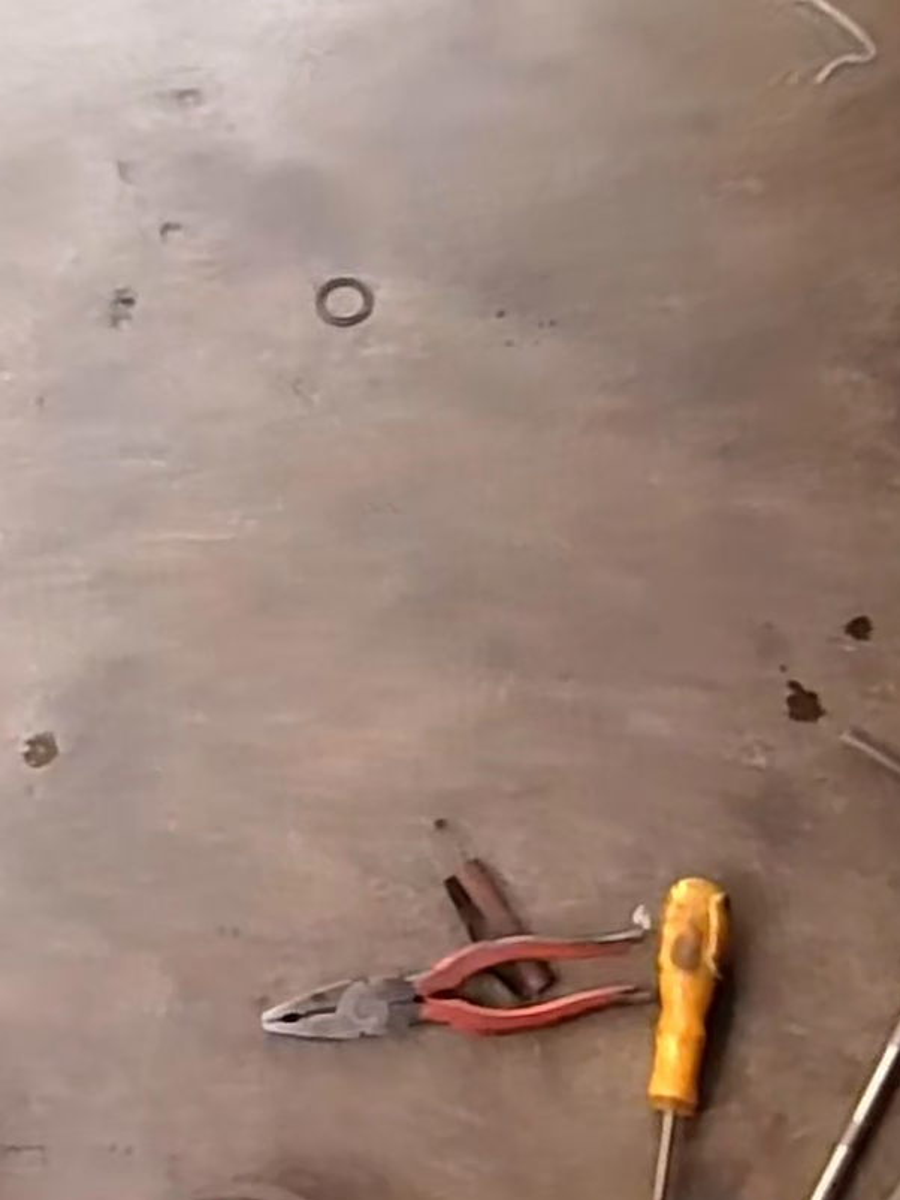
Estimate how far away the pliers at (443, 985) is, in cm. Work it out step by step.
Opposite edges: (275, 1034), (635, 984)
Actual span parallel to the image plane: about 18.7 cm
Span in the image = sqrt((635 - 275)^2 + (1034 - 984)^2) = 363 px
Focal length: about 1130 px
Distance = focal length * actual span / span in the image = 1130 * 18.7 / 363 = 58.2 cm
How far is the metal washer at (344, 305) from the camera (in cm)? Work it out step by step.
Opposite edges: (314, 302), (374, 302)
Actual span parallel to the image plane: about 4.0 cm
Span in the image = 374 - 314 = 60 px
Distance = focal length * actual span / span in the image = 1130 * 4.0 / 60 = 75.3 cm
